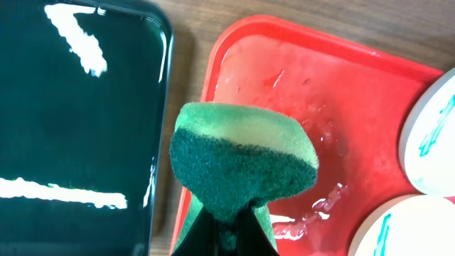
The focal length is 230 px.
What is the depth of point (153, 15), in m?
0.19
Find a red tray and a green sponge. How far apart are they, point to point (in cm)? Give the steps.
Red tray: at (285, 68), depth ≈ 23.0 cm
Green sponge: at (244, 158), depth ≈ 7.2 cm
Gap across the image ≈ 8.7 cm
Depth gap = 23.0 − 7.2 = 15.8 cm
Total distance = √(gap across the image² + depth gap²) = √(8.7² + 15.8²) = 18.0 cm
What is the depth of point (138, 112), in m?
0.21
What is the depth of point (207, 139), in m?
0.07
